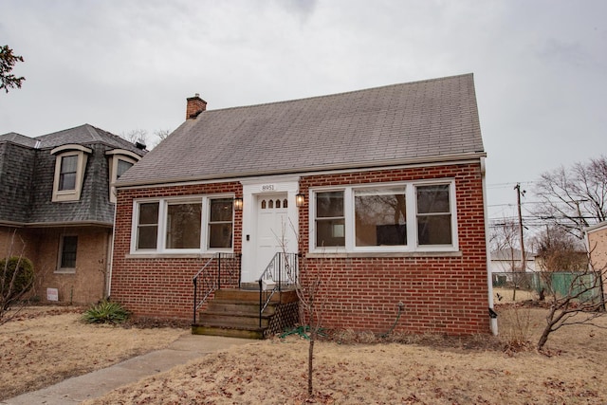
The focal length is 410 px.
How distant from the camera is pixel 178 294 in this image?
9.89 meters

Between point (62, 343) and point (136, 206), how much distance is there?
4223 millimetres

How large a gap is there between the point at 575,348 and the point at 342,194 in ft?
16.5

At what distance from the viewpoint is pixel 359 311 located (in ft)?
27.3

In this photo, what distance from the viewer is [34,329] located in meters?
8.94

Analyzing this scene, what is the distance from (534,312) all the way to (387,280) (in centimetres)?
675

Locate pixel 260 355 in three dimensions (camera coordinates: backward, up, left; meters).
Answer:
(-6.23, -2.34, 0.66)

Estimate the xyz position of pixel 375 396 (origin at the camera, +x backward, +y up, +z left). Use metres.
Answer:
(-4.41, -2.11, -0.78)

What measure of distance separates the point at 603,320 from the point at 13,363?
43.1 ft

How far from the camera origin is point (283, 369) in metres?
5.46

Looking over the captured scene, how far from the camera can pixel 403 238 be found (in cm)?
839

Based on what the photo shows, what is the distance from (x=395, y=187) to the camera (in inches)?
338

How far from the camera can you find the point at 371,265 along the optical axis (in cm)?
839

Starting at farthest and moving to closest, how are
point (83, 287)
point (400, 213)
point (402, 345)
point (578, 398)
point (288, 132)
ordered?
point (83, 287), point (288, 132), point (400, 213), point (402, 345), point (578, 398)

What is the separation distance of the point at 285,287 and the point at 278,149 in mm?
3532

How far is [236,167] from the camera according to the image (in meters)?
10.0

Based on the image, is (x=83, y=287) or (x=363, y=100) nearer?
(x=363, y=100)

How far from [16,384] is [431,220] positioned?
717 centimetres

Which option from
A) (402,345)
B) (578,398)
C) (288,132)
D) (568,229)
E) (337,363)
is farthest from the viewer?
(568,229)

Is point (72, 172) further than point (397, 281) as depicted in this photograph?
Yes

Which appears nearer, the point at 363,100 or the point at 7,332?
the point at 7,332

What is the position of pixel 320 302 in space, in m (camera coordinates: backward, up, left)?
(-8.55, -2.09, -0.35)

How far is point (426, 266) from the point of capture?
802 centimetres
